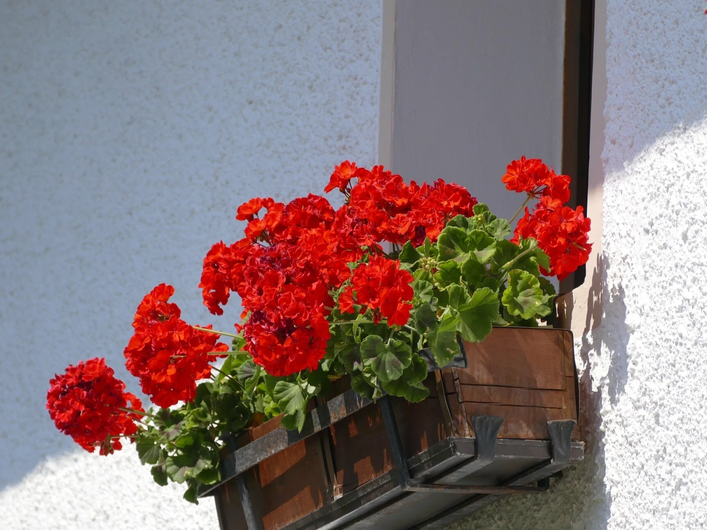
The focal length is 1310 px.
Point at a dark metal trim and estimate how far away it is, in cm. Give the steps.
Location: (309, 429)
Opposite edges: (198, 492), (462, 348)
Size in the image = sqrt((462 - 198)^2 + (492 - 348)^2) = 301 px
Real size: about 48.4 cm
Depth = focal length * real size / size in the image = 1310 * 48.4 / 301 = 210.6 cm
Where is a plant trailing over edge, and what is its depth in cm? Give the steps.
Location: (326, 314)
Opposite edges: (59, 428), (581, 208)
Size in the image = sqrt((581 - 59)^2 + (428 - 208)^2) = 566 px
Real size: about 87.2 cm
Depth = focal length * real size / size in the image = 1310 * 87.2 / 566 = 201.8 cm
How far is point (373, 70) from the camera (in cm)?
279.5
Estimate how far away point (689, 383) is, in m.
1.939
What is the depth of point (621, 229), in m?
2.108
